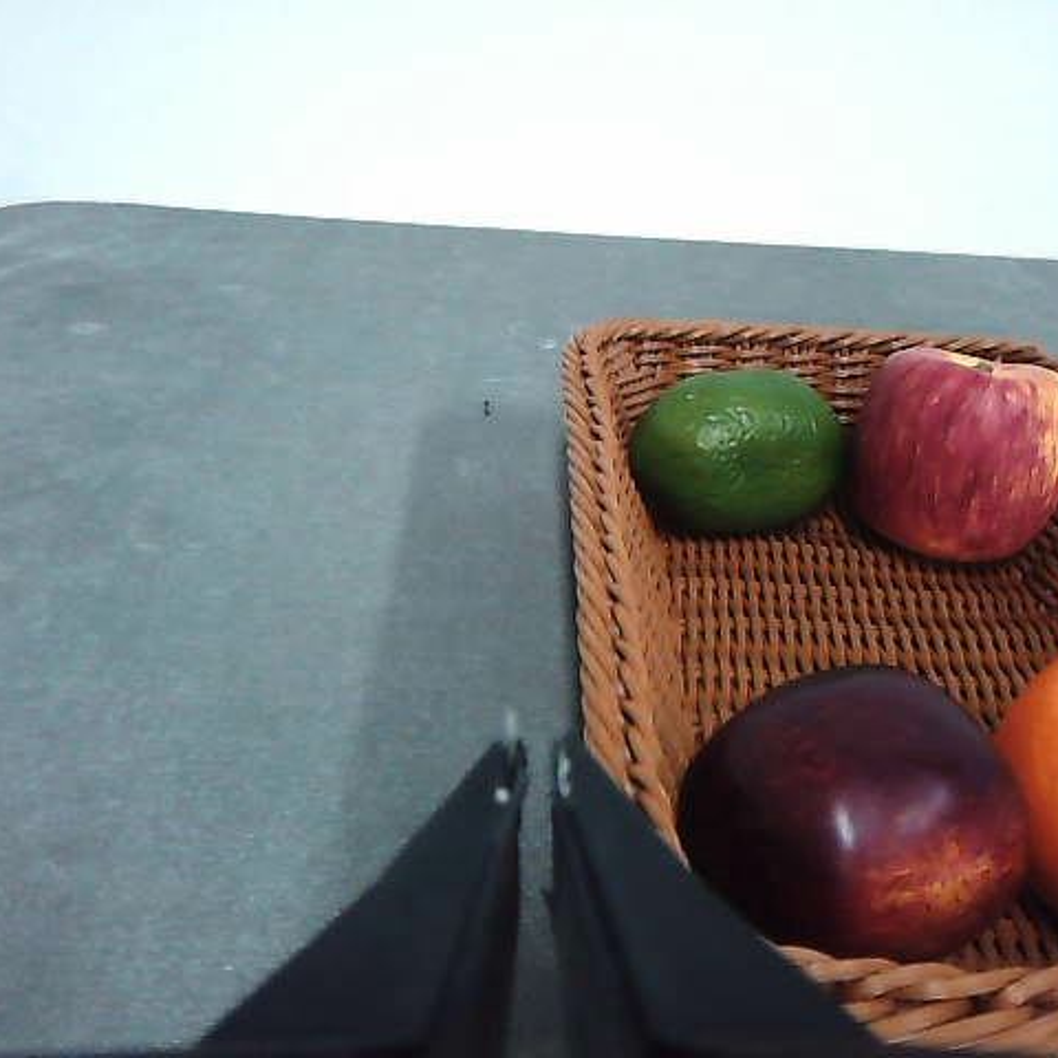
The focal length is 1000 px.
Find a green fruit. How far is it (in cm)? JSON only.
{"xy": [739, 450], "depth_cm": 33.7}
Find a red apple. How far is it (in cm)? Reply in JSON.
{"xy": [964, 450], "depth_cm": 32.3}
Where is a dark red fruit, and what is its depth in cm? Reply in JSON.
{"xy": [854, 807], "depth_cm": 19.1}
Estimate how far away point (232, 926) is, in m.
0.234
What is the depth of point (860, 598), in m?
0.340
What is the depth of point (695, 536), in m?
0.365
